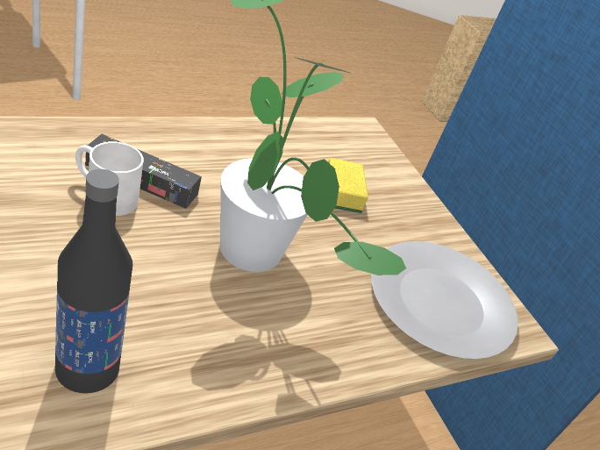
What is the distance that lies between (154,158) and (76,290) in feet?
1.52

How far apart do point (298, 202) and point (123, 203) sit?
27.8 centimetres

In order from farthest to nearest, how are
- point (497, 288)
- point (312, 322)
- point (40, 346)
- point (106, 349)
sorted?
point (497, 288) → point (312, 322) → point (40, 346) → point (106, 349)

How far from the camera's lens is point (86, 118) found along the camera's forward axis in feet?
3.94

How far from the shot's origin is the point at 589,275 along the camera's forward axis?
4.179 feet

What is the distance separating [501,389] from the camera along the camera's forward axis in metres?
1.52

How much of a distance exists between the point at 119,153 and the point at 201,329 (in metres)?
0.33

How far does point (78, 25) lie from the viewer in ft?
7.26

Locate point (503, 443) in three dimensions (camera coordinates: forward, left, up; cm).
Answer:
(152.3, -48.5, -52.0)

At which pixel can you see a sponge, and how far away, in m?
[350, 185], 1.190 m

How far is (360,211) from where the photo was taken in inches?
47.21

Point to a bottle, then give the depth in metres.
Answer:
(93, 293), 0.675 metres

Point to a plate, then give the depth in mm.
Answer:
[447, 302], 1073 mm

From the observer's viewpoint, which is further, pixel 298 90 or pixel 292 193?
pixel 292 193

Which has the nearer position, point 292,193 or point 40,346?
point 40,346

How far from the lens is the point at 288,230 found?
37.52 inches

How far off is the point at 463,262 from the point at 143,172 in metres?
0.57

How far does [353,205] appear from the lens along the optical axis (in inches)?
46.81

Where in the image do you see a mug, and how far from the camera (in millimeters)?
(118, 162), 1055 millimeters

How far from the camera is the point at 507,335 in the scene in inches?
40.66

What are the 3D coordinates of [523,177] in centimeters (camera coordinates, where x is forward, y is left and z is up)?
(140.9, -48.9, 10.4)
